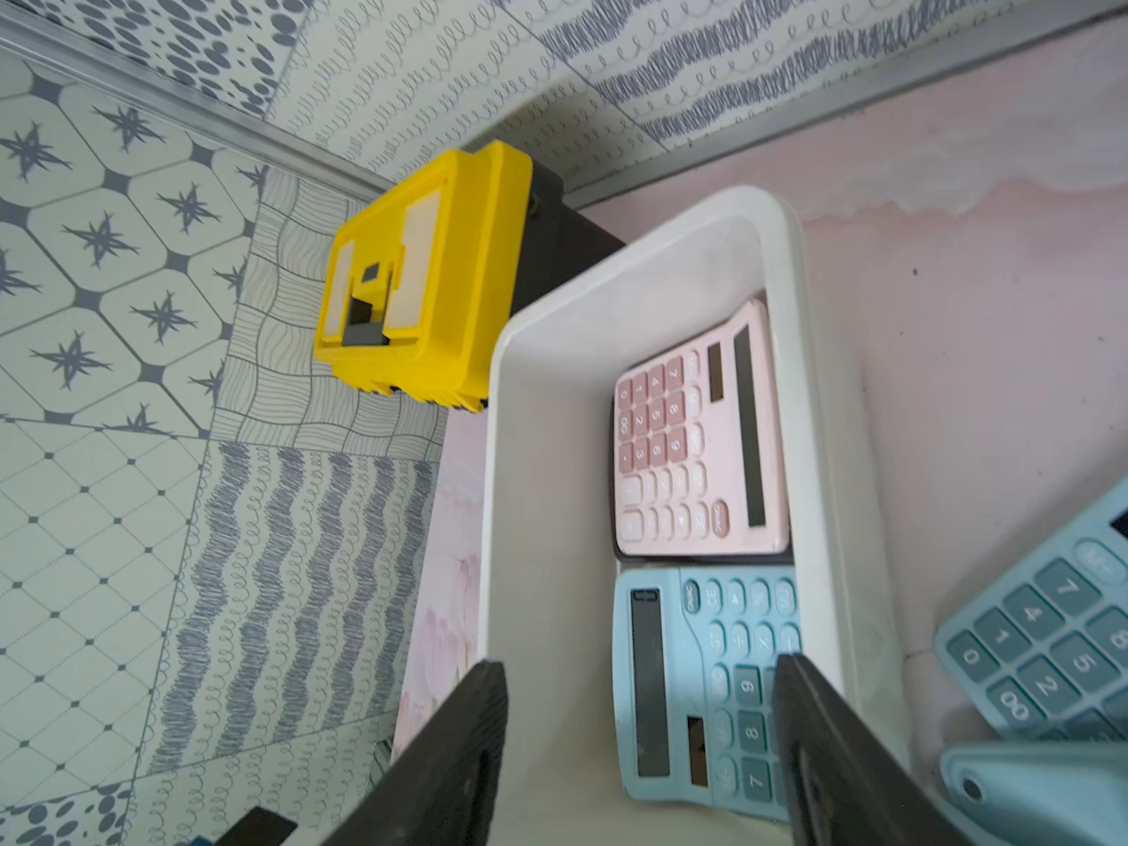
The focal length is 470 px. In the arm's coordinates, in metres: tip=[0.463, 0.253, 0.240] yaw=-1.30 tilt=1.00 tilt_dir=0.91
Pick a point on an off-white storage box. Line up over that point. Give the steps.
Off-white storage box: pixel (672, 286)
Spot straight below the gripper: (922, 609)
Offset right in the picture ~ -0.066 m
Offset up in the picture ~ 0.150 m
Picture right, in the arm's axes = (cos(yaw), sin(yaw)) = (cos(-1.30), sin(-1.30)) = (0.267, -0.964)
Picture up, in the arm's axes = (-sin(yaw), cos(yaw)) = (0.964, 0.267)
Move = offset right * picture right + offset up * picture up = -0.066 * (0.267, -0.964) + 0.150 * (0.964, 0.267) = (0.127, 0.104) m
Target = tip + move = (0.463, 0.253) + (0.127, 0.104) = (0.590, 0.357) m
Distance to move = sqrt(0.127**2 + 0.104**2) = 0.164 m
Lined up already (within 0.02 m)? 0.164 >= 0.02, so no
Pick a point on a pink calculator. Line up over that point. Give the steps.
Pink calculator: pixel (700, 491)
Spot straight below the gripper: (922, 609)
Offset right in the picture ~ -0.083 m
Offset up in the picture ~ 0.056 m
Picture right, in the arm's axes = (cos(yaw), sin(yaw)) = (cos(-1.30), sin(-1.30)) = (0.267, -0.964)
Picture up, in the arm's axes = (-sin(yaw), cos(yaw)) = (0.964, 0.267)
Move = offset right * picture right + offset up * picture up = -0.083 * (0.267, -0.964) + 0.056 * (0.964, 0.267) = (0.032, 0.095) m
Target = tip + move = (0.463, 0.253) + (0.032, 0.095) = (0.495, 0.348) m
Distance to move = sqrt(0.032**2 + 0.095**2) = 0.100 m
Lined up already (within 0.02 m)? 0.100 >= 0.02, so no
